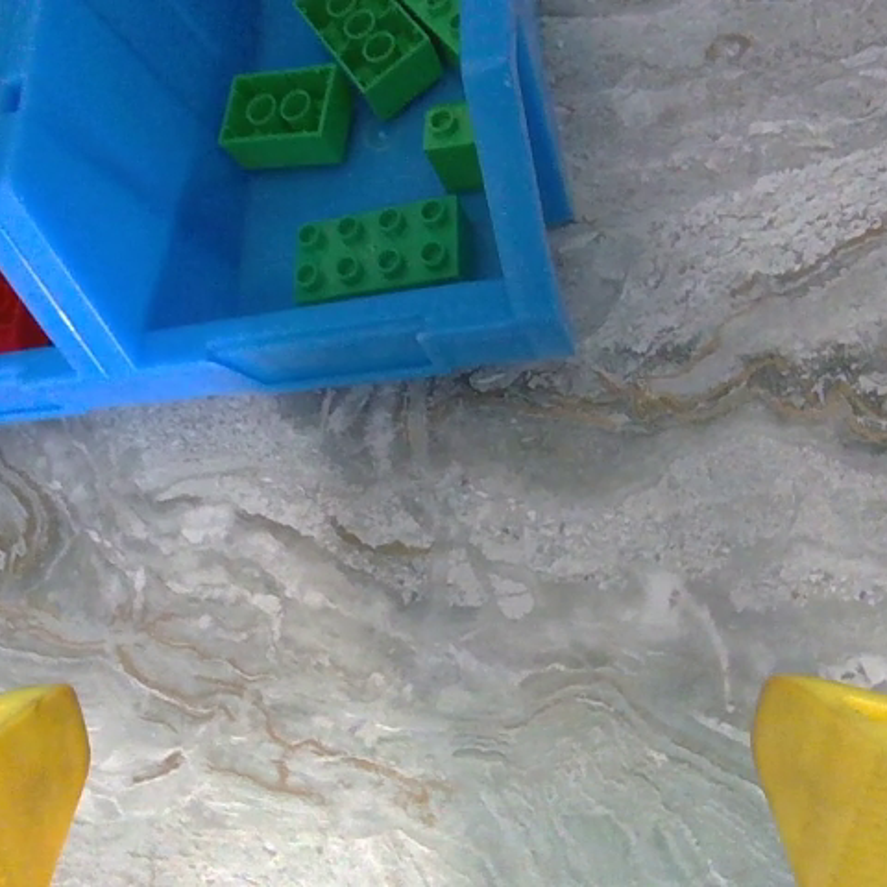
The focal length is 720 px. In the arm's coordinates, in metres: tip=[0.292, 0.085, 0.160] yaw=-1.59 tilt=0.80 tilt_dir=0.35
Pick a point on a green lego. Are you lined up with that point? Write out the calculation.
Green lego: pixel (413, 244)
Going straight down, the gripper lands at: (585, 682)
Gap right in the image ≈ -0.044 m
Gap up in the image ≈ 0.148 m
Image right, in the arm's axes = (cos(yaw), sin(yaw)) = (cos(-1.59), sin(-1.59)) = (-0.019, -1.000)
Image up, in the arm's axes = (-sin(yaw), cos(yaw)) = (1.000, -0.019)
Move = gap right · image right + gap up · image up = -0.044 · (-0.019, -1.000) + 0.148 · (1.000, -0.019) = (0.149, 0.041) m
New position = tip + move = (0.292, 0.085) + (0.149, 0.041) = (0.441, 0.126) m
Distance to move = √(0.149² + 0.041²) = 0.155 m
Lined up (within 0.02 m)? 0.155 ≥ 0.02, so no
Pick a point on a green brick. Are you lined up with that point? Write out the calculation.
Green brick: pixel (289, 119)
Going straight down, the gripper lands at: (585, 682)
Gap right in the image ≈ -0.093 m
Gap up in the image ≈ 0.214 m
Image right, in the arm's axes = (cos(yaw), sin(yaw)) = (cos(-1.59), sin(-1.59)) = (-0.019, -1.000)
Image up, in the arm's axes = (-sin(yaw), cos(yaw)) = (1.000, -0.019)
Move = gap right · image right + gap up · image up = -0.093 · (-0.019, -1.000) + 0.214 · (1.000, -0.019) = (0.216, 0.089) m
New position = tip + move = (0.292, 0.085) + (0.216, 0.089) = (0.508, 0.174) m
Distance to move = √(0.216² + 0.089²) = 0.234 m
Lined up (within 0.02 m)? 0.234 ≥ 0.02, so no
